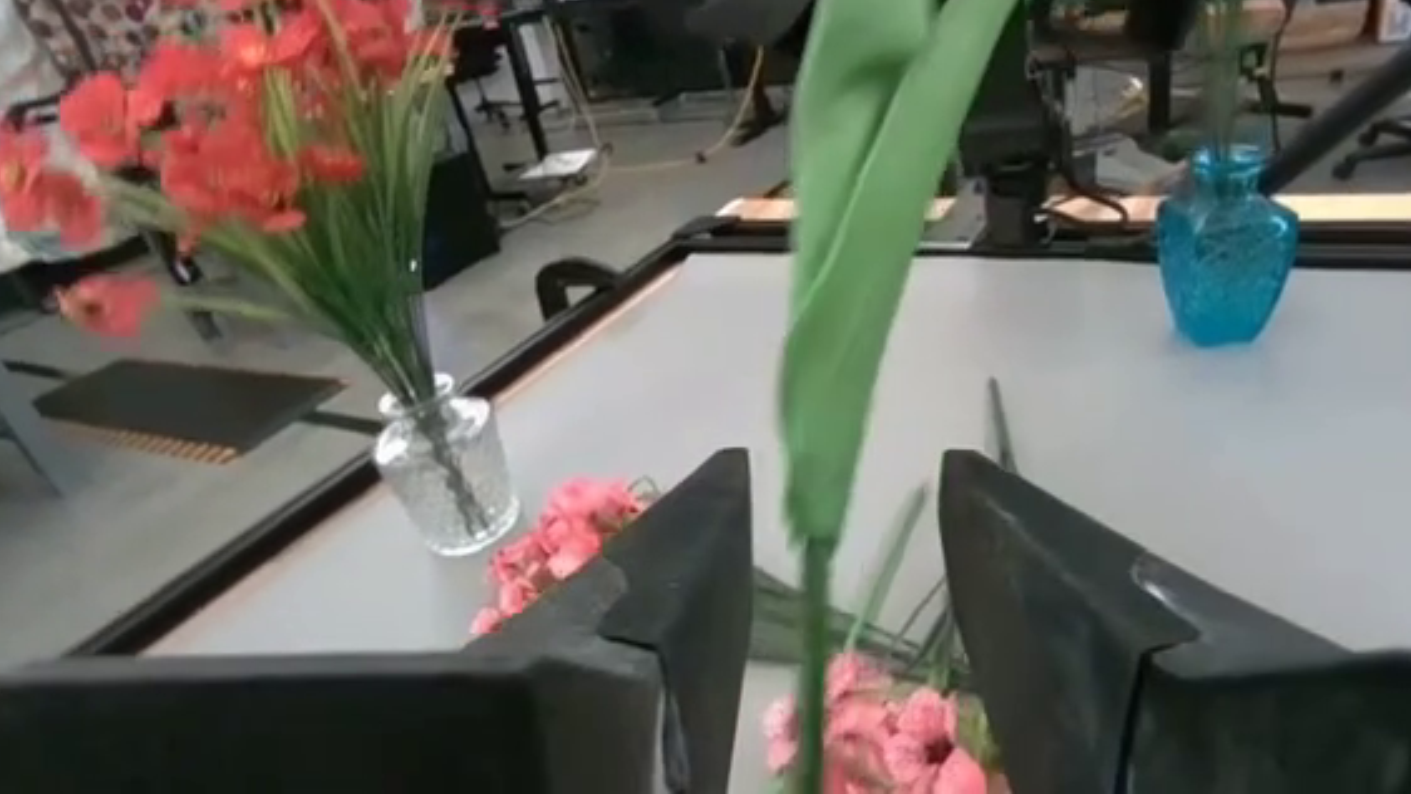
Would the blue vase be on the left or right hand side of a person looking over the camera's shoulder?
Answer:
Right.
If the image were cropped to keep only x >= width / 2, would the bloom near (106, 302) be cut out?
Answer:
Yes.
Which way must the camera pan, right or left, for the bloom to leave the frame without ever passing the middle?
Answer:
Right.
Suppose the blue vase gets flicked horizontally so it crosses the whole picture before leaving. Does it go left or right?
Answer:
Left.
